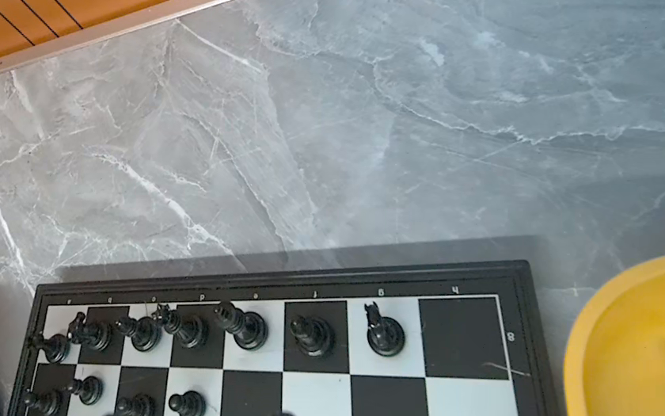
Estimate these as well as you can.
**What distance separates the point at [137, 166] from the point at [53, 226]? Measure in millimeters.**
88 millimetres.

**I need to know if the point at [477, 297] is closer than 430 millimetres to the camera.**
Yes.

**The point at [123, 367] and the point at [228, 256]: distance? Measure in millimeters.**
93 millimetres.

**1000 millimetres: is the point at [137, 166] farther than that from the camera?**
No.

